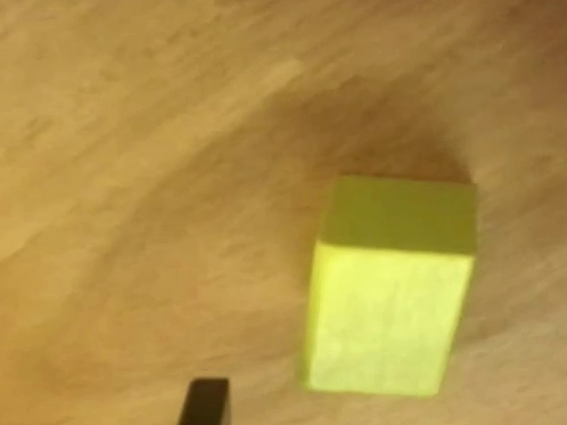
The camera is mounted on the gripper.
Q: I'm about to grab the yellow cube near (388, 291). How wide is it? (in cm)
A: About 3 centimetres across.
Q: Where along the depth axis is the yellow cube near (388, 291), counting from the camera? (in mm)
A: Maybe 153 millimetres.
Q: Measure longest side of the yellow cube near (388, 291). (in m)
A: Estimated 0.04 metres.
